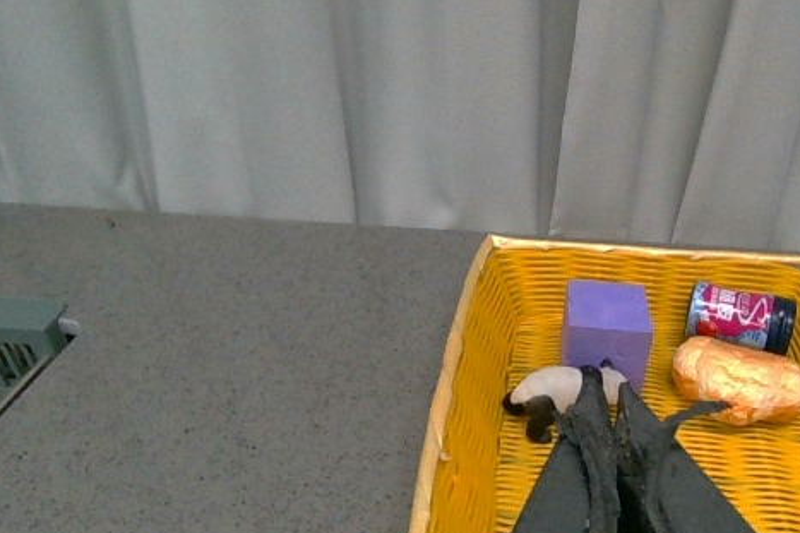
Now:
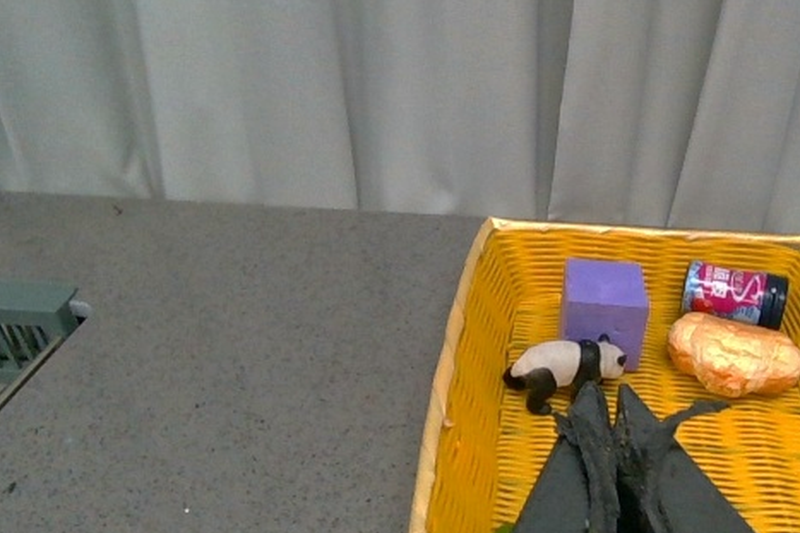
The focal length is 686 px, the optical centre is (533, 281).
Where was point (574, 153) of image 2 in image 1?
[577, 168]
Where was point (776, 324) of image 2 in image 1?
[784, 349]
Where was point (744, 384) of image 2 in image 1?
[751, 413]
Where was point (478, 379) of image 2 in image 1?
[477, 406]
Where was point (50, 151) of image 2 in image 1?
[42, 162]
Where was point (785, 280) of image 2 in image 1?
[793, 302]
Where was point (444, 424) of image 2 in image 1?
[441, 457]
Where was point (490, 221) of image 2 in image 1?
[490, 239]
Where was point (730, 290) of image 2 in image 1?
[736, 313]
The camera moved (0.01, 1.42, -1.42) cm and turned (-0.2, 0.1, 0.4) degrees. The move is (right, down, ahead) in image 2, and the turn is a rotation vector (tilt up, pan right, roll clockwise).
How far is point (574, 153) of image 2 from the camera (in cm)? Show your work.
Match in image 1: (577, 168)
Lens distortion: small
With the camera's turn undone = (577, 168) rotated by (0.2, -0.1, -0.4) degrees = (575, 165)
Parallax in y = 165 − 153 = 12 px
Pixels from centre = 165 − 281 = -116 px
Depth = (focal length × move down − pixels from centre × move ahead) ÷ parallax = (686 × 1.42 − (-116) × (-1.42)) ÷ 12 = (974.12 − 164.72) ÷ 12 = 809.4 ÷ 12 = 67.5 cm
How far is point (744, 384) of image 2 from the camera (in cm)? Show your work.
Match in image 1: (751, 413)
Lens distortion: small
With the camera's turn undone = (751, 413) rotated by (0.2, -0.1, -0.4) degrees = (750, 409)
Parallax in y = 409 − 384 = 25 px
Pixels from centre = 409 − 281 = 128 px
Depth = (focal length × move down − pixels from centre × move ahead) ÷ parallax = (686 × 1.42 − 128 × (-1.42)) ÷ 25 = (974.12 − (-181.76)) ÷ 25 = 1155.88 ÷ 25 = 46.2 cm
